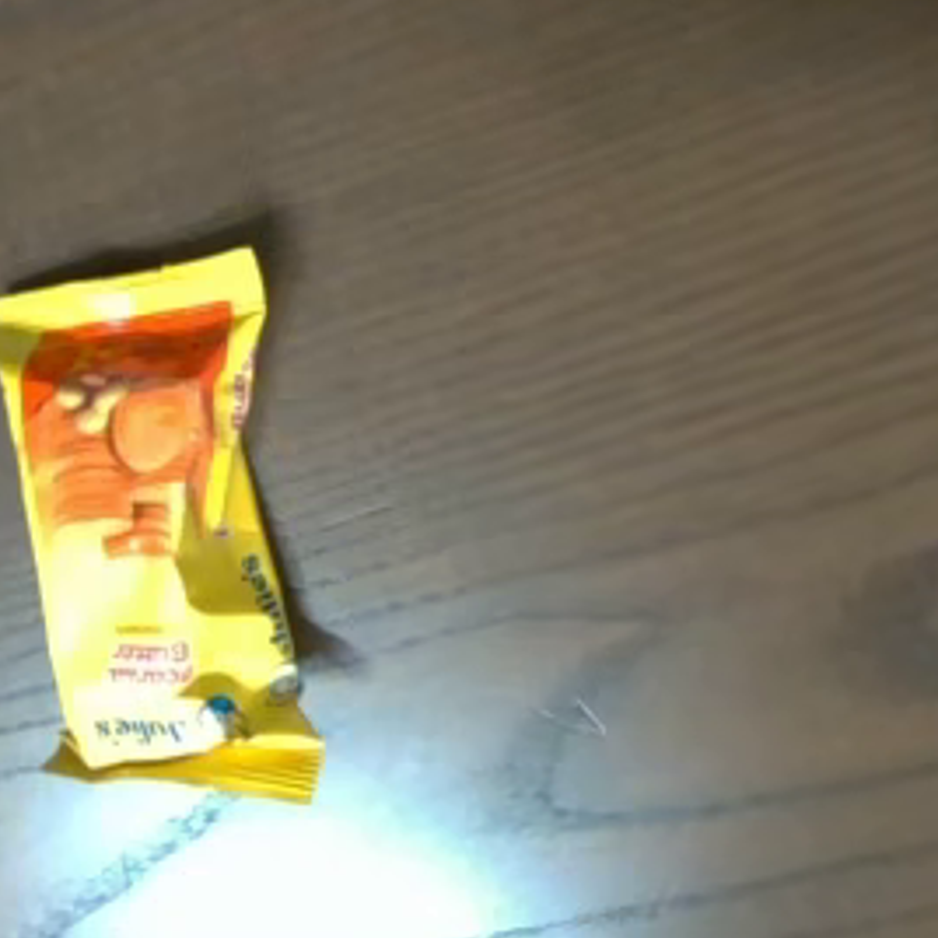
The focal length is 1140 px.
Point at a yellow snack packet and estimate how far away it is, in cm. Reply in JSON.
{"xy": [120, 351], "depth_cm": 24.5}
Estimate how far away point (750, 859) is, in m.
0.280
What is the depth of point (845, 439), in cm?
26.5
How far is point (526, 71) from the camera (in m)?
0.254
